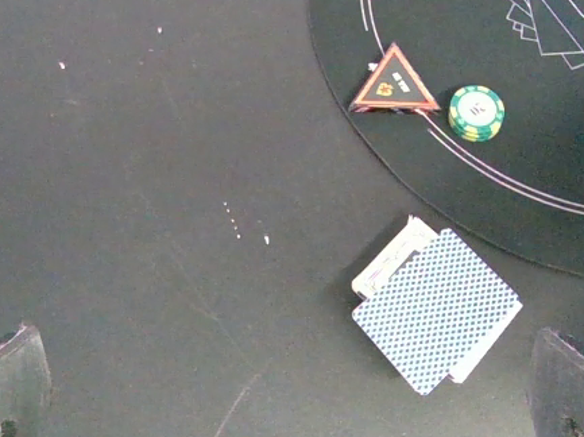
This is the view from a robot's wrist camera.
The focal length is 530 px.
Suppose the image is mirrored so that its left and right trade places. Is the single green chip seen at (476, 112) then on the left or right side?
left
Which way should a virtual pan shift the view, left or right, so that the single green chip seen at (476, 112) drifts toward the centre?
right
